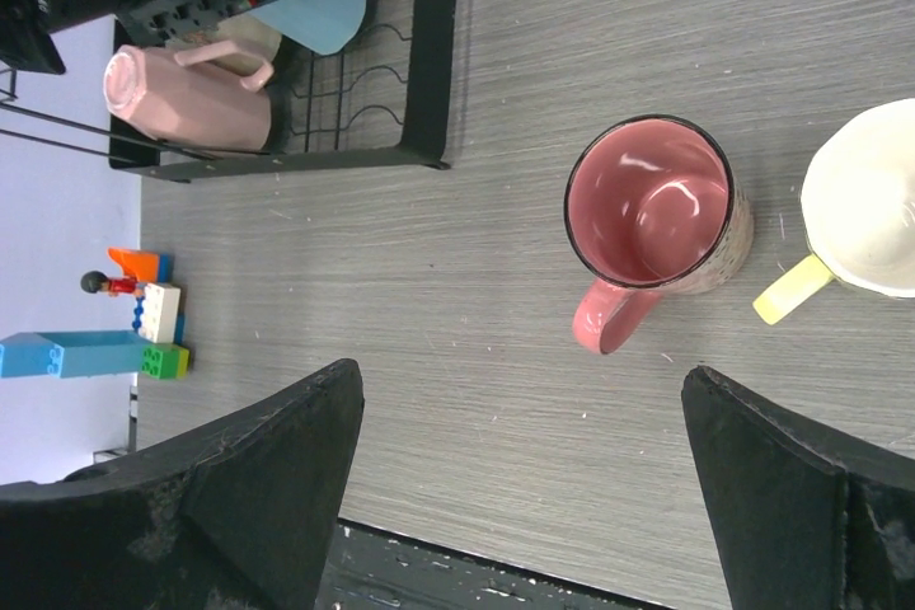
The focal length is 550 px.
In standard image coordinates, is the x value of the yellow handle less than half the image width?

No.

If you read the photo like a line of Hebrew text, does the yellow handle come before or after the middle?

Before.

